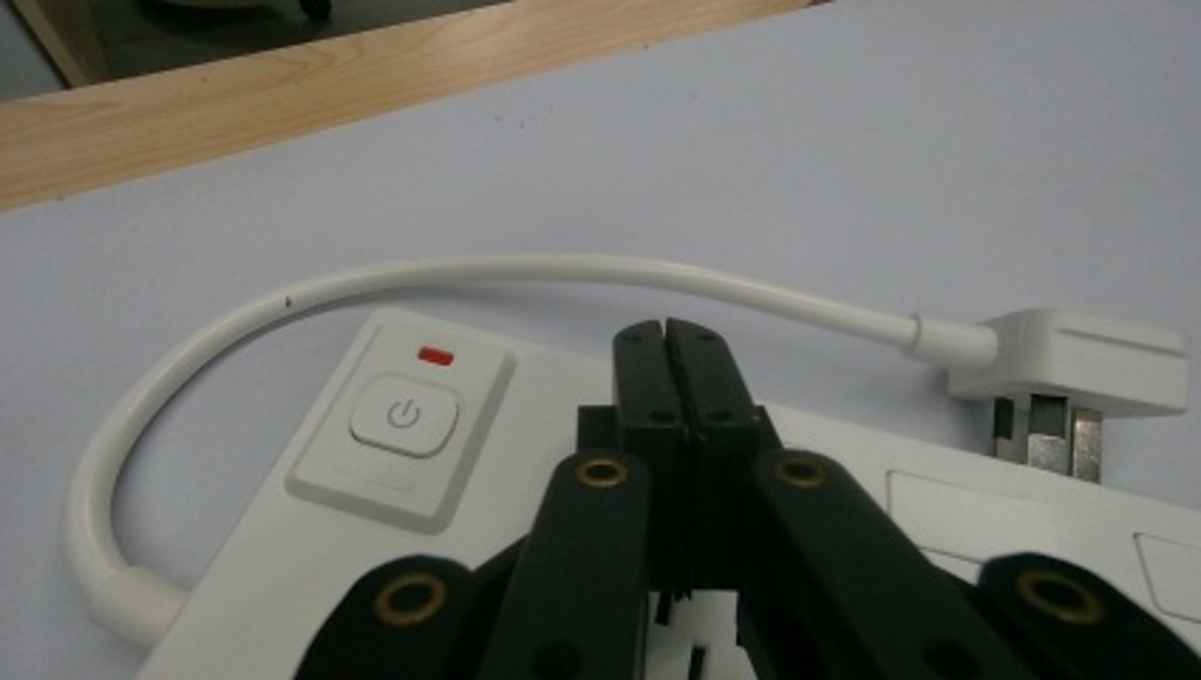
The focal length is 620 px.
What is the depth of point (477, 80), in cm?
26.2
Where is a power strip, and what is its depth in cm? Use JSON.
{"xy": [434, 434], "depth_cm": 10.8}
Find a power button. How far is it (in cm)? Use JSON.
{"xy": [406, 412], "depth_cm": 11.0}
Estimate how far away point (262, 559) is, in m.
0.096
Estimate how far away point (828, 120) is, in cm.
22.6
